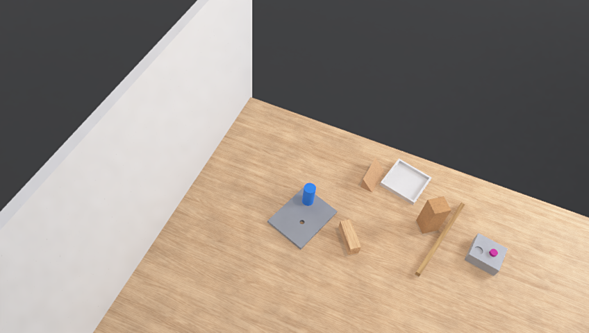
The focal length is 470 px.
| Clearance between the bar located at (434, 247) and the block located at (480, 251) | 62 millimetres |
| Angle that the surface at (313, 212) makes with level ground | 0° |
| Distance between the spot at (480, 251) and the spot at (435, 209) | 162 millimetres |
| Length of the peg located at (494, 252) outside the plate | 8 millimetres |
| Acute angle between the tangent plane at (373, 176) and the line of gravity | 43° |
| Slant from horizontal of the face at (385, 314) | 0° |
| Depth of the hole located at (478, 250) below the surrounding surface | 5 millimetres |
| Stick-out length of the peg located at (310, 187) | 62 millimetres |
